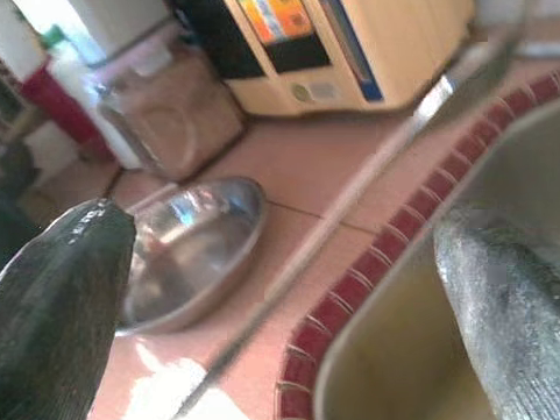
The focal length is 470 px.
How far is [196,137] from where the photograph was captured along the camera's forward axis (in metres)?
0.48

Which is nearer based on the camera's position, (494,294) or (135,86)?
(494,294)

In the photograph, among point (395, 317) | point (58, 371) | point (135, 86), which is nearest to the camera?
point (58, 371)

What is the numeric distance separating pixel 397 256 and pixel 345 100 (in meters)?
0.15

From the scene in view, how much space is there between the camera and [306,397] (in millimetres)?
244

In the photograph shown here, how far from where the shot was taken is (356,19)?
1.063 ft

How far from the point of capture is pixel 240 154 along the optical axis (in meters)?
0.50

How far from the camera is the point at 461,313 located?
0.295ft

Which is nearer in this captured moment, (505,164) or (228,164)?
(505,164)

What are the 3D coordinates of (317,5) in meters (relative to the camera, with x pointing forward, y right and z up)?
(0.334, 0.026, 0.147)

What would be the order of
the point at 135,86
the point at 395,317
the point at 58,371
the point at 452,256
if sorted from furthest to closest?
the point at 135,86
the point at 395,317
the point at 452,256
the point at 58,371

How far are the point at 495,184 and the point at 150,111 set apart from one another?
313 mm

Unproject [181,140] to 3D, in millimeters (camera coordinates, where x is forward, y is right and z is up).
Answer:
(474, -102, 72)

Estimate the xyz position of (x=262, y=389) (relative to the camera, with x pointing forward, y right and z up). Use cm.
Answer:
(24.8, -1.0, -9.5)

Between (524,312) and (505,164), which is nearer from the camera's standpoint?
(524,312)

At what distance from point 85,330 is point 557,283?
0.236 ft

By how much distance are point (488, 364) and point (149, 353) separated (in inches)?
11.07

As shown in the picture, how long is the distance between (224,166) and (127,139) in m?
0.12

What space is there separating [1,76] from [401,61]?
2.216 feet

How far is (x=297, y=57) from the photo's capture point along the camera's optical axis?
0.39 m

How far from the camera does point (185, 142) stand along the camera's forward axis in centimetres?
47.7

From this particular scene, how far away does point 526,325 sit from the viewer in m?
0.07

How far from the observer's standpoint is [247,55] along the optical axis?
42.9cm
